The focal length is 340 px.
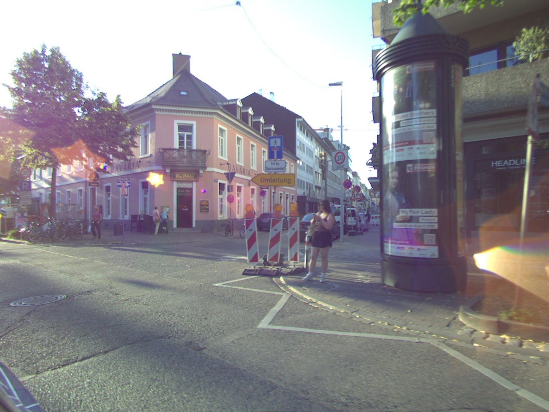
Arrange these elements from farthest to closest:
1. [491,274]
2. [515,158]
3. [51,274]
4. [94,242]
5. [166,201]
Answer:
[166,201] → [94,242] → [515,158] → [51,274] → [491,274]

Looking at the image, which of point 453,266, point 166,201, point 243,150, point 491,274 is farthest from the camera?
point 243,150

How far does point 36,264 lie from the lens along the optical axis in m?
9.99

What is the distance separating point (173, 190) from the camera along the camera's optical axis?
23.1 m

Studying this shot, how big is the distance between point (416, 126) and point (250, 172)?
2470cm

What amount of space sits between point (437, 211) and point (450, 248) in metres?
0.64

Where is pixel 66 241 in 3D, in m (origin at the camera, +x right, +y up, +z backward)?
(-11.42, -1.88, -18.81)

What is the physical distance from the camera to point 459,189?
5.93 m

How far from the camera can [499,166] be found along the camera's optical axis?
976cm

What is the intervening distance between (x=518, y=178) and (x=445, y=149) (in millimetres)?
5391

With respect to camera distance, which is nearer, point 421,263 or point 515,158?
point 421,263

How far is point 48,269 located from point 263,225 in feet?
58.8

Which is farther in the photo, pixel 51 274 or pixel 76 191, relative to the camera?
pixel 76 191

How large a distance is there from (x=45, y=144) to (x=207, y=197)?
32.8 feet

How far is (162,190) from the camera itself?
22.9 meters

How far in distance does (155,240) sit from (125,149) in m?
6.22

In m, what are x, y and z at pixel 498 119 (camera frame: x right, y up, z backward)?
(6.36, 2.38, -9.68)

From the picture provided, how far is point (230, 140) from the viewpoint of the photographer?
26346mm

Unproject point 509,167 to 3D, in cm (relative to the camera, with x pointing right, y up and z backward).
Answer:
(667, 105, -970)

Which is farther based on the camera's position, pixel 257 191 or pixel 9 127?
pixel 257 191

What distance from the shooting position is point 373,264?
926cm

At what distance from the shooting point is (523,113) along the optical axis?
9323 millimetres

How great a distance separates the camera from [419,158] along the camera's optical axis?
5.98m
